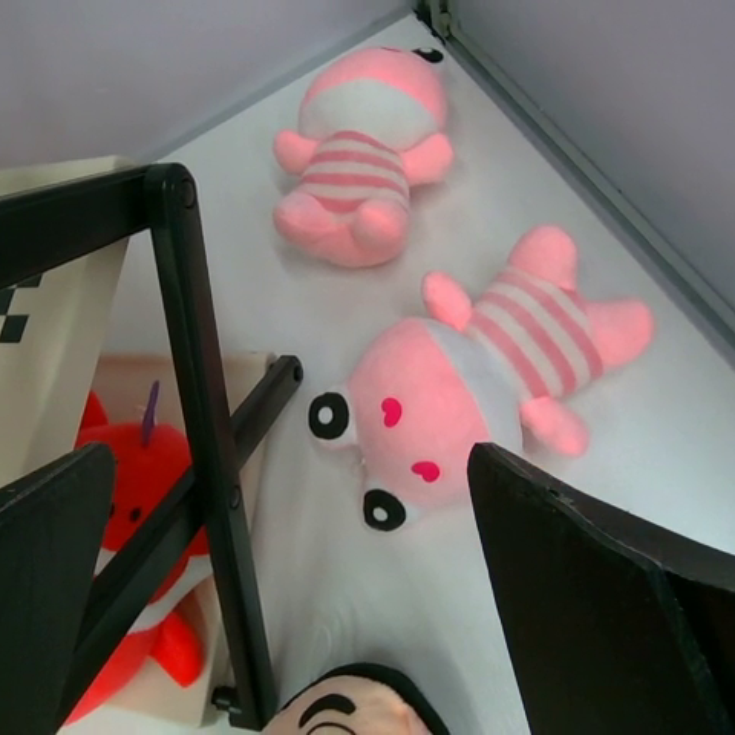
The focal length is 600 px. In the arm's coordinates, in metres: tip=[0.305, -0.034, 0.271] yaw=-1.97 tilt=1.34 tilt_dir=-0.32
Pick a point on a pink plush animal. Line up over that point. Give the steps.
Pink plush animal: pixel (368, 141)
Where the gripper would land: (424, 579)
Offset right in the picture: about -0.005 m
Offset up in the picture: about 0.289 m
Picture right, in the arm's axes = (cos(yaw), sin(yaw)) = (cos(-1.97), sin(-1.97)) = (-0.389, -0.921)
Picture up, in the arm's axes = (-sin(yaw), cos(yaw)) = (0.921, -0.389)
Move = offset right * picture right + offset up * picture up = -0.005 * (-0.389, -0.921) + 0.289 * (0.921, -0.389) = (0.268, -0.108) m
Target = tip + move = (0.305, -0.034) + (0.268, -0.108) = (0.573, -0.142) m
Length of the move = sqrt(0.268^2 + (-0.108)^2) = 0.289 m
Lined up before the move (within 0.02 m)? 0.289 >= 0.02, so no
